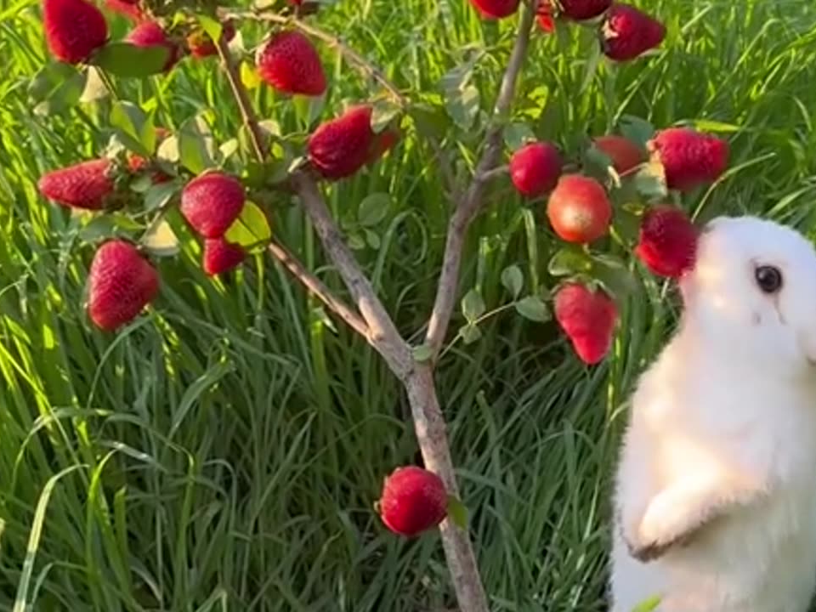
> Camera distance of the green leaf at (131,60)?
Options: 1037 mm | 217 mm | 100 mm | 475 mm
1037 mm
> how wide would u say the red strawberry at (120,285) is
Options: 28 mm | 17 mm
28 mm
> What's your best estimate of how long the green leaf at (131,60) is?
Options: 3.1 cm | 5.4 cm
3.1 cm
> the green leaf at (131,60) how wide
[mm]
14 mm.
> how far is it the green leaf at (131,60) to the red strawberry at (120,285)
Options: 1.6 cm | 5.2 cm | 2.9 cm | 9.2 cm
9.2 cm
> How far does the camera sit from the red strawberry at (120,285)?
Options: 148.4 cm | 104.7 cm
104.7 cm
